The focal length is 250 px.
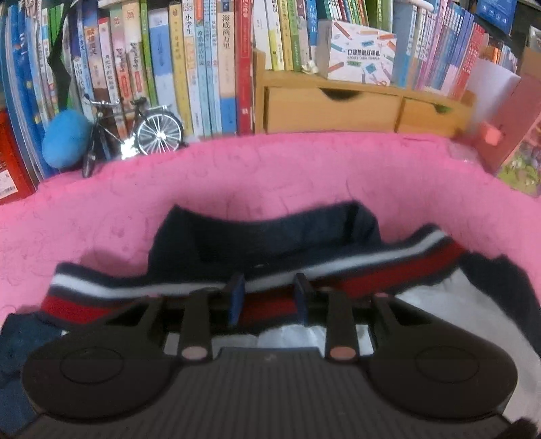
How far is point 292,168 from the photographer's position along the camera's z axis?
29.1 centimetres

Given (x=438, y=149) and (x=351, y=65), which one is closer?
(x=351, y=65)

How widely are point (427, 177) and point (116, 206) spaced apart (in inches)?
15.28

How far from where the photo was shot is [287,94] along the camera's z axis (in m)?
0.316

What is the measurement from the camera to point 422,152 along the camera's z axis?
0.345 m

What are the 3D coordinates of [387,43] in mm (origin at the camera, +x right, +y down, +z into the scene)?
(183, -270, 287)

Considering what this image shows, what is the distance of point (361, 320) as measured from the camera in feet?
0.278

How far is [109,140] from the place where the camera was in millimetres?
287

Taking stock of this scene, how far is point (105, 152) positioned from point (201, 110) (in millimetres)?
153

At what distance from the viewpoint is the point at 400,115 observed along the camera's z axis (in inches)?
14.47

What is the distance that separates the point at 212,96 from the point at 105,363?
1.172 ft

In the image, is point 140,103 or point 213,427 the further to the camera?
point 140,103

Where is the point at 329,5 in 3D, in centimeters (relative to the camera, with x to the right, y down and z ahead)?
(9.7, -34.0, 28.6)

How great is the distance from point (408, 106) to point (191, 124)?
0.364 m

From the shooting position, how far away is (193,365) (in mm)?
55

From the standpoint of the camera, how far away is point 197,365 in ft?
0.182

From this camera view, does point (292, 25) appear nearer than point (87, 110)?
No

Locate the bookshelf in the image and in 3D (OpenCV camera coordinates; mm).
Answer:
(203, 68), at (-92, -211, 300)
